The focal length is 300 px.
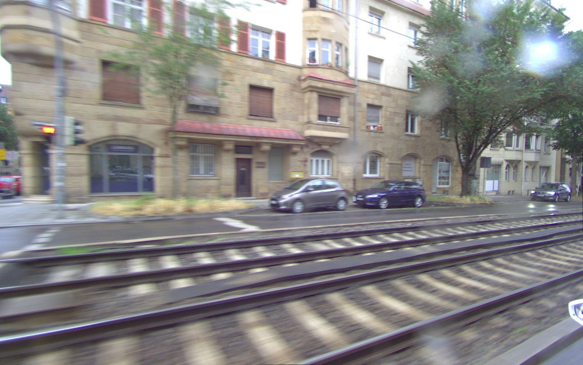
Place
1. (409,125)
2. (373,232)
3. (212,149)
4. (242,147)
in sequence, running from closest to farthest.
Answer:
(373,232), (212,149), (242,147), (409,125)

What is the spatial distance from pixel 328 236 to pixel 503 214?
9.40 meters

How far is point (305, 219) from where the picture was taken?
1059cm

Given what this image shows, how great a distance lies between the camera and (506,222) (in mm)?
12134

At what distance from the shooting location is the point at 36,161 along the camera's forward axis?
1318 cm

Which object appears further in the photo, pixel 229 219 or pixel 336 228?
pixel 229 219

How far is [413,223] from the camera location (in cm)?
981

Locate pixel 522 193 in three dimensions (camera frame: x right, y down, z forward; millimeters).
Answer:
(23646, 849, 30948)

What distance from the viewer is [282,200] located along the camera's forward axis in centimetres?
1290

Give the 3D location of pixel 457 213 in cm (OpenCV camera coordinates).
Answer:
(687, 116, 1255)

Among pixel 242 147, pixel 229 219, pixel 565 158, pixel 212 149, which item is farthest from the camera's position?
pixel 565 158

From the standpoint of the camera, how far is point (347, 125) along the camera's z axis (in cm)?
1974

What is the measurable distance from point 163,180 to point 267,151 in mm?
5849

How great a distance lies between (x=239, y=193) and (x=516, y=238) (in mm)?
12756

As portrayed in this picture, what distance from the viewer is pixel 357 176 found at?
20.8 metres

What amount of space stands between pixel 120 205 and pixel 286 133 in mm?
9625

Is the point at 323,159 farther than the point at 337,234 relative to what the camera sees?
Yes

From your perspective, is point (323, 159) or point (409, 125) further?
point (409, 125)

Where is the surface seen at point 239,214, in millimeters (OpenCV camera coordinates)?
(-2038, 1091, 11244)

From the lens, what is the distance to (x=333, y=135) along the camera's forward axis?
755 inches

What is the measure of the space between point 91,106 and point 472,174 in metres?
30.6

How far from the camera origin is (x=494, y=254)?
6683 millimetres

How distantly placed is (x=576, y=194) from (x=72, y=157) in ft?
134
